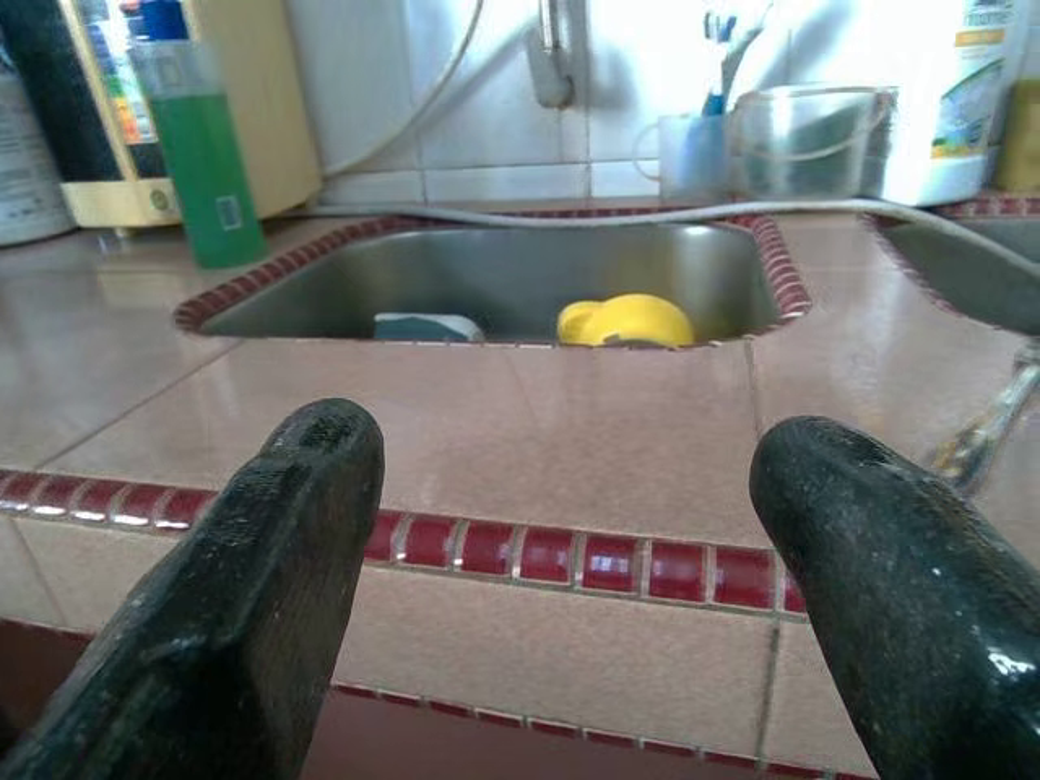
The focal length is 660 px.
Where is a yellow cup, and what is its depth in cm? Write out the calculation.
Pixel: (626, 317)
Opposite edges: (558, 318), (688, 321)
Size in pixels = √((688 − 558)² + (321 − 318)²) = 130 px
Physical size ≈ 11.1 cm
Distance = focal length × physical size ÷ size in pixels = 660 × 11.1 ÷ 130 = 56.4 cm
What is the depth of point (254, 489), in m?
0.073
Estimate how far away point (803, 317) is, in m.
0.349
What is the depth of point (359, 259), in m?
0.655
